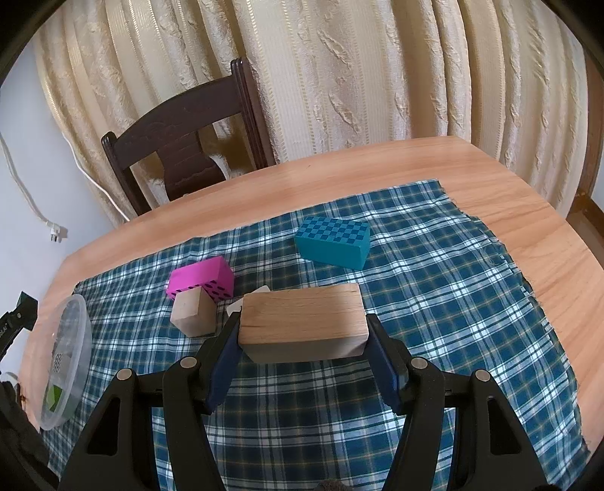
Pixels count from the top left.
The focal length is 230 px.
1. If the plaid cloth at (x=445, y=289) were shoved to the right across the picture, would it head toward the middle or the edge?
The edge
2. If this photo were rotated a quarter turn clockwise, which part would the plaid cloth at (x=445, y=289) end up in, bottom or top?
Bottom
